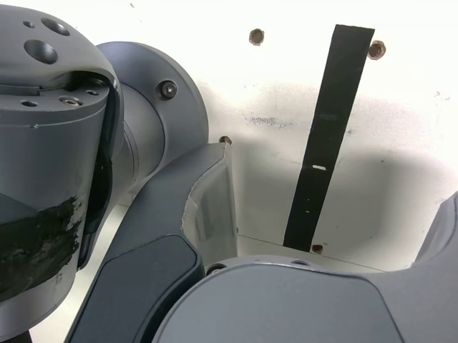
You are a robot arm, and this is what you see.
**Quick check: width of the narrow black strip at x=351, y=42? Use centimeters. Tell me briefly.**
The width across the narrow black strip at x=351, y=42 works out to 2.0 cm.

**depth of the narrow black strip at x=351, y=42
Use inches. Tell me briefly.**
The camera is separated from the narrow black strip at x=351, y=42 by 5.8 in.

